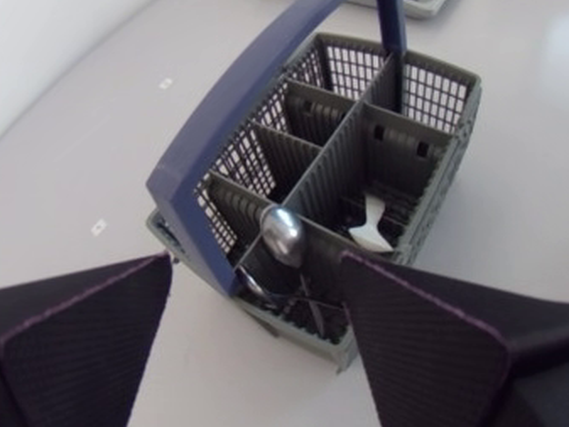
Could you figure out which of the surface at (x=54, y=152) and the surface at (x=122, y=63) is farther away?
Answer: The surface at (x=122, y=63).
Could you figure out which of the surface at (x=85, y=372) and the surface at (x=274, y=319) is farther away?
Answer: The surface at (x=274, y=319).
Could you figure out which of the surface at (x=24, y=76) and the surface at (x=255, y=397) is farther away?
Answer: The surface at (x=24, y=76).
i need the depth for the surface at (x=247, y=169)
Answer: Approx. 30.1 cm.
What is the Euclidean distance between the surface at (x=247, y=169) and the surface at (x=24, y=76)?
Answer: Approx. 55.1 cm.
